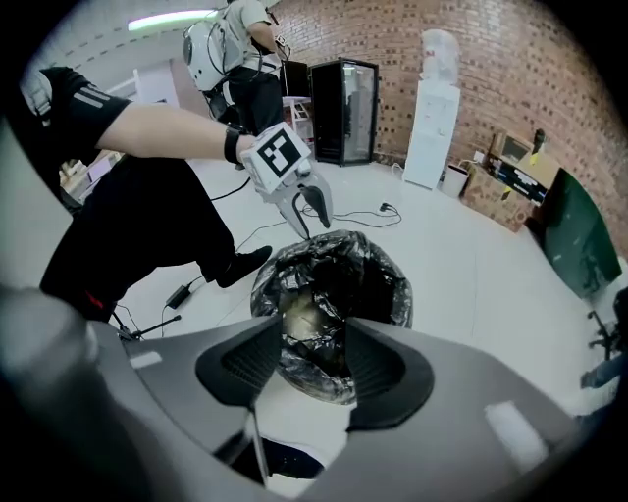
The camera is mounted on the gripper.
farther from lens, point 450,275 or point 369,356 ... point 450,275
measured depth of point 347,218 ... 82.7 centimeters
point 303,183 depth value ... 24.5 centimeters
point 246,198 distance from lens ... 111.1 centimeters
